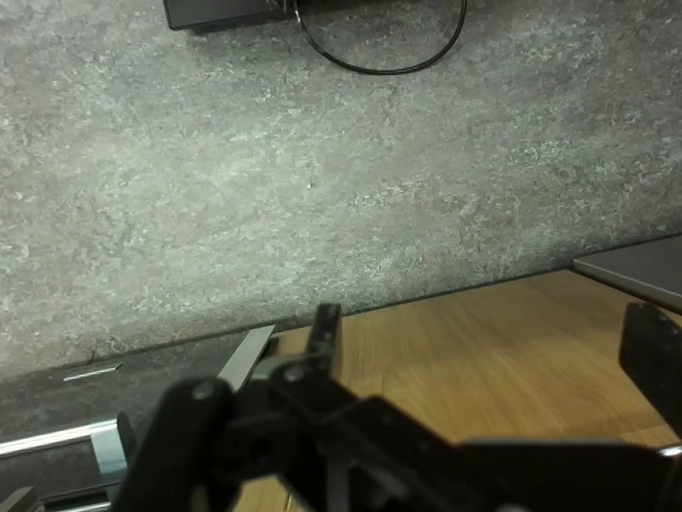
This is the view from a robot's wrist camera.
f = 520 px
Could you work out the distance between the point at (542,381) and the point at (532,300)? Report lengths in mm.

307

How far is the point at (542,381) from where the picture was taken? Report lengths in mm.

517

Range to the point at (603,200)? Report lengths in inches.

41.2

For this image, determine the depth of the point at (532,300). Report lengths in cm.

80.2

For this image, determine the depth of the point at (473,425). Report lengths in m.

0.464

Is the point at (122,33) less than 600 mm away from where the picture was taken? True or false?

false

